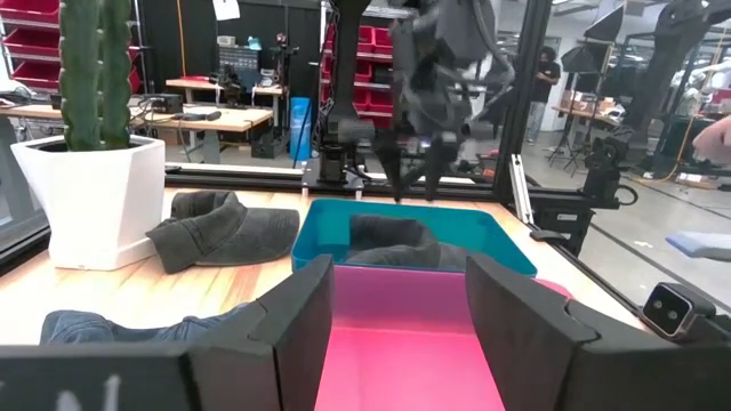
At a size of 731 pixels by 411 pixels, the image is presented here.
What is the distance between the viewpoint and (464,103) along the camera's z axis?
1.269 feet

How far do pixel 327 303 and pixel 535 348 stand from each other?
0.156 ft

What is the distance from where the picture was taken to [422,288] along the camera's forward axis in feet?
1.23

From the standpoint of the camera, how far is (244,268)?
1.555 ft

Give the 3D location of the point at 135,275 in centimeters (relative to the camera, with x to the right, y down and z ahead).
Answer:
(-27.9, 8.0, 43.9)

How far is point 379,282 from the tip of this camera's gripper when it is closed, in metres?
0.27

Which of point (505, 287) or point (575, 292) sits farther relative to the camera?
point (575, 292)

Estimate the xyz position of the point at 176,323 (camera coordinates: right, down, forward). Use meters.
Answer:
(-0.187, 0.112, 0.357)

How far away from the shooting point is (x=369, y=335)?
0.38 meters

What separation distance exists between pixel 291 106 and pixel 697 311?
3819 mm

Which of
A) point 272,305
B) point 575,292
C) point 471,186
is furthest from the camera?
point 471,186

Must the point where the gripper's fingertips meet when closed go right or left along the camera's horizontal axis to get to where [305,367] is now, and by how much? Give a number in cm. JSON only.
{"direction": "left", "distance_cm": 2.3}

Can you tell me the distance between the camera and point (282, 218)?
57.1 centimetres

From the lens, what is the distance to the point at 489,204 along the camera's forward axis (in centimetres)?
79.6

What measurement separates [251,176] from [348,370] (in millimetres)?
562

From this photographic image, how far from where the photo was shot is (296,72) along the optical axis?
4.08 metres

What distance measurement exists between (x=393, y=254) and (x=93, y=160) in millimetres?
345

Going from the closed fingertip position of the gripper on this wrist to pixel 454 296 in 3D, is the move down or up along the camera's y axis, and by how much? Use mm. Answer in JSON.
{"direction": "down", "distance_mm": 71}

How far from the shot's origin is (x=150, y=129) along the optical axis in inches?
76.88

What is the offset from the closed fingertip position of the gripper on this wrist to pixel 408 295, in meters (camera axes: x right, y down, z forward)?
(0.030, 0.069, 0.269)

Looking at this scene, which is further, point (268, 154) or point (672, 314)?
point (268, 154)

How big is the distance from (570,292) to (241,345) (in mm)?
527

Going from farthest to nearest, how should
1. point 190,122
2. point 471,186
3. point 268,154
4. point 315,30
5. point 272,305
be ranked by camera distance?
point 315,30
point 268,154
point 190,122
point 471,186
point 272,305

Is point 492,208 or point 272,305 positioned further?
point 492,208

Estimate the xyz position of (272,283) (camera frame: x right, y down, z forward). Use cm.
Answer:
(-11.7, 9.1, 44.9)

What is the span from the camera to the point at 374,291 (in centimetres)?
37.5

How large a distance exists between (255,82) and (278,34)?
2.525 feet
